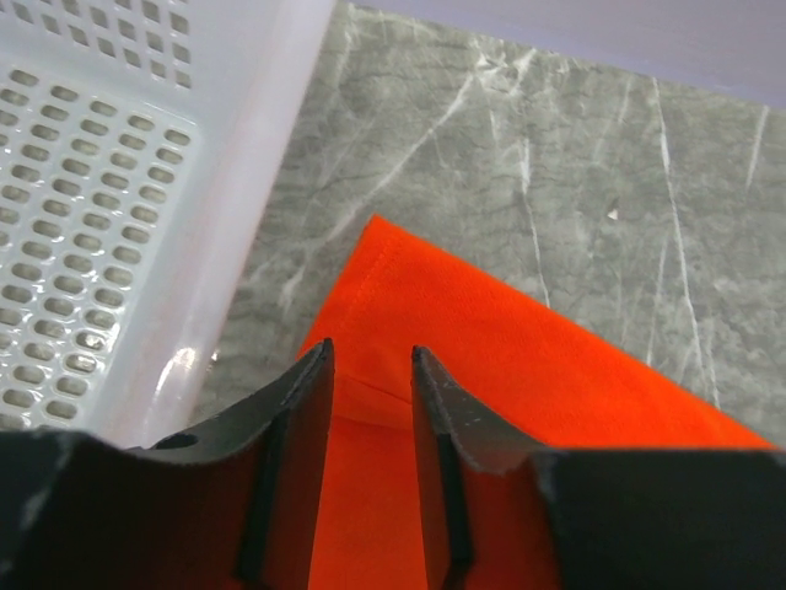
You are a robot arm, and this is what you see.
Which direction on screen, down or up, brings the basket seen at x=149, y=111 to the cloth seen at x=560, y=384?
=> Down
Is the cloth seen at x=560, y=384 to the left or right of the basket seen at x=149, y=111 in the image?
=> Right
